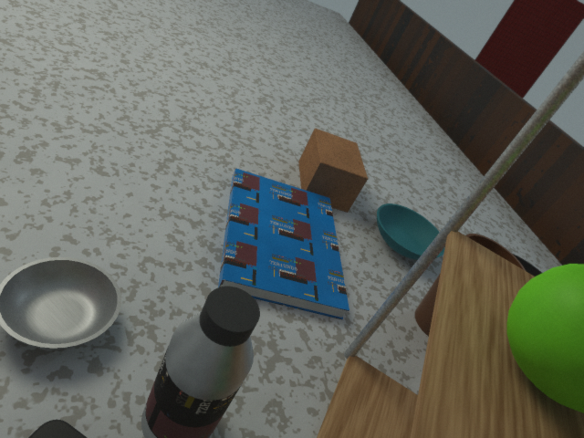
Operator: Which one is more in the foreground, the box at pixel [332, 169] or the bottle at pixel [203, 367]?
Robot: The bottle.
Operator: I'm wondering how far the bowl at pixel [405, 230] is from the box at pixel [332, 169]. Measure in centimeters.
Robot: About 14.5 centimeters.
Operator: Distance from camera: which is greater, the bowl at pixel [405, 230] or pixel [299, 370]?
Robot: The bowl at pixel [405, 230].
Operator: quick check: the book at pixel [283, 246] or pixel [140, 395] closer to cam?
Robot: Pixel [140, 395].
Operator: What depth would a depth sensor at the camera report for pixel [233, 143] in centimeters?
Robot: About 62.1 centimeters.
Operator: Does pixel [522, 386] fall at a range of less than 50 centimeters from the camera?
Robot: Yep.
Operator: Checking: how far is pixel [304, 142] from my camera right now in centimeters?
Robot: About 71.1 centimeters.
